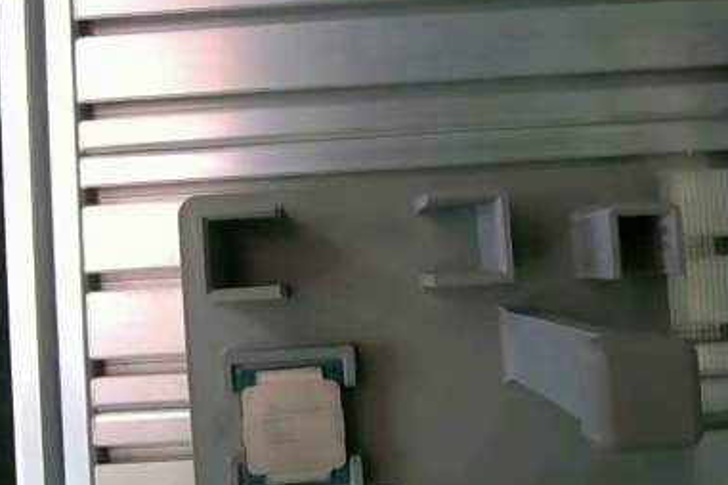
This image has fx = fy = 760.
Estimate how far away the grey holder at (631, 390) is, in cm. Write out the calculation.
True span: about 3.1 cm
Edges: (588, 440), (607, 329)
Span in pixels = sqrt((607 - 588)^2 + (440 - 329)^2) = 113 px
Depth = focal length * true span / span in pixels = 760 * 3.1 / 113 = 20.8 cm
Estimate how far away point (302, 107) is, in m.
0.354
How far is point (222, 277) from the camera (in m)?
0.327
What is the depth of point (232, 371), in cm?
33.0
